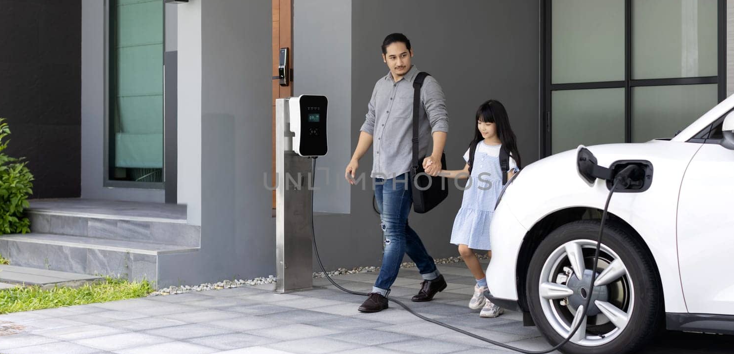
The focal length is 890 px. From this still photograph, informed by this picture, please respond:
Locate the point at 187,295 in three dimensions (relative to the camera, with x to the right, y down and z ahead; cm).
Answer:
(-138, 91, 688)

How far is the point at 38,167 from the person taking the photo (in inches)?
432

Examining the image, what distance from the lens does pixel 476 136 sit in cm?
601

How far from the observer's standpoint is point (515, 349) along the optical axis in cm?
465

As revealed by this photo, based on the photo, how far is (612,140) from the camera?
9.58m

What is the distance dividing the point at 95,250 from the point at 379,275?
109 inches

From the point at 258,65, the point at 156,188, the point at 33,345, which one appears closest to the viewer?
the point at 33,345

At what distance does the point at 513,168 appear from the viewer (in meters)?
5.75

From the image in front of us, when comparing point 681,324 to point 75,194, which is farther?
point 75,194

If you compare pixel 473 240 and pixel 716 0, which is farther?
pixel 716 0

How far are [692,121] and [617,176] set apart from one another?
499 cm

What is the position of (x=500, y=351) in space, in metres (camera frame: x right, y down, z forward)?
(0.71, 0.92, 4.71)

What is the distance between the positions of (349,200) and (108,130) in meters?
4.41

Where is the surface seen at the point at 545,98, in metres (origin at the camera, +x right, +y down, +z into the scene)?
(2.00, -0.89, 10.01)

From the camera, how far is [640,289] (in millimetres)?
4197

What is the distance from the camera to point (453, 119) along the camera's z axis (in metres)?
9.07

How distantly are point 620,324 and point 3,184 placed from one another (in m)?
6.62

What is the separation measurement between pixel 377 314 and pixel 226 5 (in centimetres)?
297

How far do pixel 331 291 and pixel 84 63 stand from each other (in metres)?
5.99

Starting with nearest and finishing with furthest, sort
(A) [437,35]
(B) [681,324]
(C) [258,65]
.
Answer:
(B) [681,324] < (C) [258,65] < (A) [437,35]

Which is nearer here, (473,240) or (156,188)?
(473,240)

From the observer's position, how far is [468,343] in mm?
4938

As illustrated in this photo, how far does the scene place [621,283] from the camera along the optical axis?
4.34 meters
